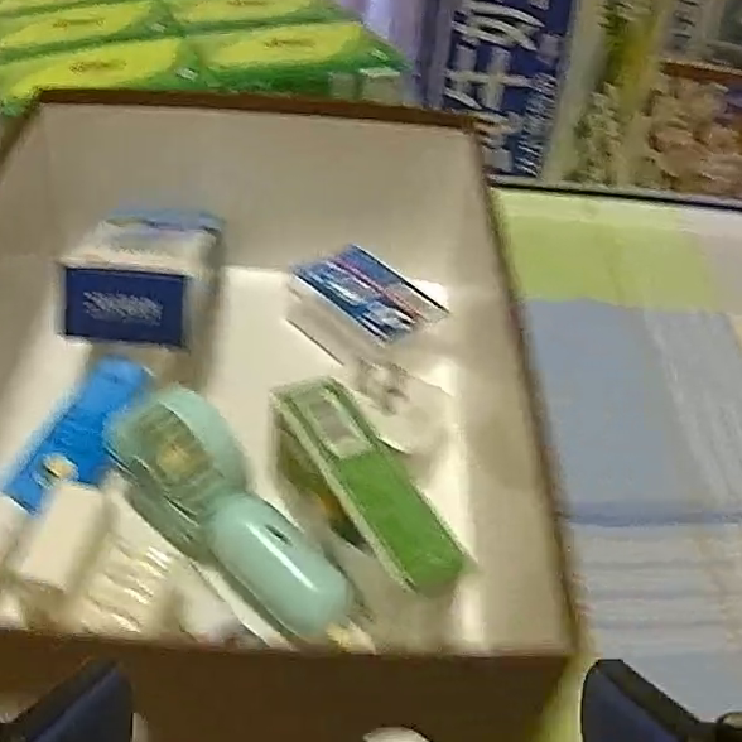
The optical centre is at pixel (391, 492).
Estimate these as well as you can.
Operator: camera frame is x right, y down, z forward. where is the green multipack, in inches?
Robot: -4.7, -11.8, 23.9
